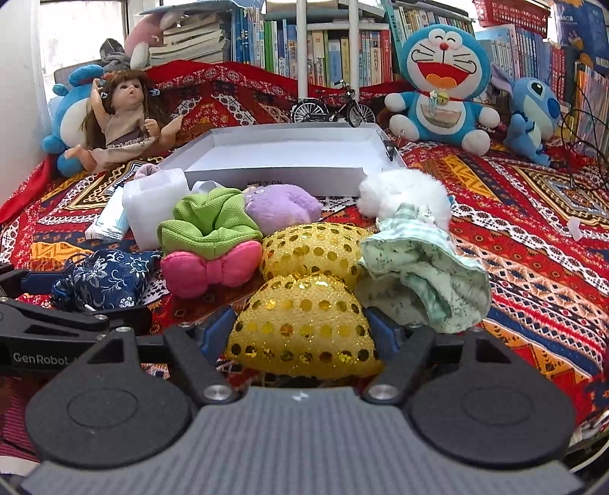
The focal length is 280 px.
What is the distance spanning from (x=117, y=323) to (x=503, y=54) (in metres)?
0.790

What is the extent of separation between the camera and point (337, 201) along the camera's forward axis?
0.282m

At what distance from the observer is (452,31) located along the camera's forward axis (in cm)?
33.6

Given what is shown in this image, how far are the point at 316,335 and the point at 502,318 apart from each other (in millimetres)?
134

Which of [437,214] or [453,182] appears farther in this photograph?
[453,182]

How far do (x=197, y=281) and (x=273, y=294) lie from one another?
0.195 ft

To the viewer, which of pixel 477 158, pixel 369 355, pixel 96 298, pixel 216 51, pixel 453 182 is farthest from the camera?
pixel 216 51

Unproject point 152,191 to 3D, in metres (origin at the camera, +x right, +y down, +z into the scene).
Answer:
(-0.125, -0.043, 0.211)

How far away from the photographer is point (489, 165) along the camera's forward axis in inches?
14.96

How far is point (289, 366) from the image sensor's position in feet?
0.365

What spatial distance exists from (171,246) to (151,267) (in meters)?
0.049

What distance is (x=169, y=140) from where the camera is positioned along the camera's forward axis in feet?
1.453

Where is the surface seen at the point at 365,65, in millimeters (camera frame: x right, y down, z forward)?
(139, -387, 520)

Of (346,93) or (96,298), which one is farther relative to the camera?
(346,93)

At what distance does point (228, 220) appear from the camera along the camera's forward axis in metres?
0.184

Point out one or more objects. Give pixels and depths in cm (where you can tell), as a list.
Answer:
- pink bow [209,272]: 16.4 cm
- open white box [289,160]
- green scrunchie [209,229]
- gold sequin bow [305,323]: 11.6 cm
- purple plush [281,208]: 21.3 cm
- white pompom [404,192]: 22.1 cm

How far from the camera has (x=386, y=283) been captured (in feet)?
0.455

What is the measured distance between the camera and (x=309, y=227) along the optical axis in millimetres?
165
